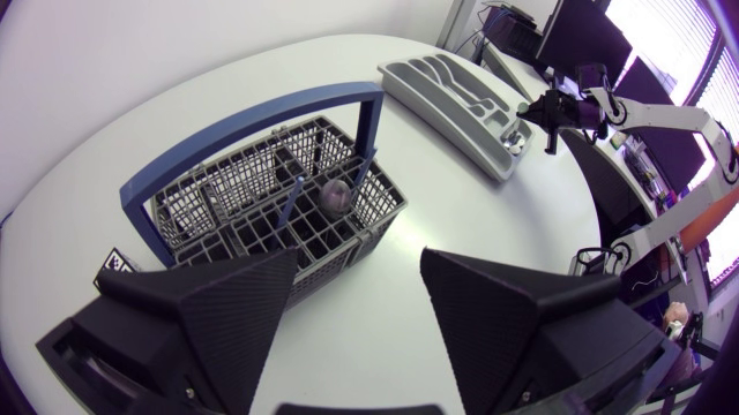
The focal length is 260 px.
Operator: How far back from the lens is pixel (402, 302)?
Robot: 30.8 cm.
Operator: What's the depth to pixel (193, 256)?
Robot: 17.7 cm.
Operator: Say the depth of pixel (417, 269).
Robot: 33.9 cm.
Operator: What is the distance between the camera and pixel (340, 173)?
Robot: 25.8 cm.
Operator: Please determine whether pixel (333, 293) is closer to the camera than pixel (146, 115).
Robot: Yes.
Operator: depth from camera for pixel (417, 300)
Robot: 31.3 cm.
